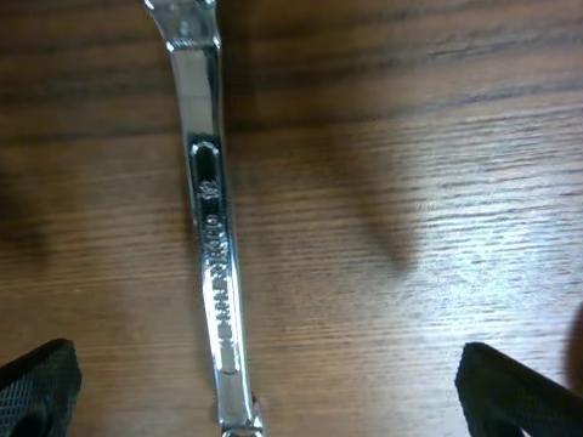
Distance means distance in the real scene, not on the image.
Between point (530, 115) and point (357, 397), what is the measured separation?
102mm

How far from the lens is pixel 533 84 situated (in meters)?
0.091

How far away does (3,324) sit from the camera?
0.123 metres

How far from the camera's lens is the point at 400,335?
12.5 cm

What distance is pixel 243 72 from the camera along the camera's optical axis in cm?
8.8

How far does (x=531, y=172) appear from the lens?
0.101 meters

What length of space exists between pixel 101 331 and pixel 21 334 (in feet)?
0.092

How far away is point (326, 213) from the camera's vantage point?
0.345 feet

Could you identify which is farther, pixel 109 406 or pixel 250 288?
pixel 109 406

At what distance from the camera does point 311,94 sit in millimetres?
91

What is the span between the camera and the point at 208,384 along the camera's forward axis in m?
0.136

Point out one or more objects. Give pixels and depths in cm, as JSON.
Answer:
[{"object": "silver wrench", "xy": [213, 243], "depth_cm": 10.0}]

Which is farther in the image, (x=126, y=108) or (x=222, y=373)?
(x=222, y=373)

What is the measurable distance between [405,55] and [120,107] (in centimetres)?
6.6

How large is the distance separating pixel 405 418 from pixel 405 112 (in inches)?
4.33

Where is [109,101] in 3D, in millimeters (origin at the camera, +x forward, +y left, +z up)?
(91, 43, 28)

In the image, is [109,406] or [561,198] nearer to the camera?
[561,198]

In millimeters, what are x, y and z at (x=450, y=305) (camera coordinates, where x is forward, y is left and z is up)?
(120, -47, -26)
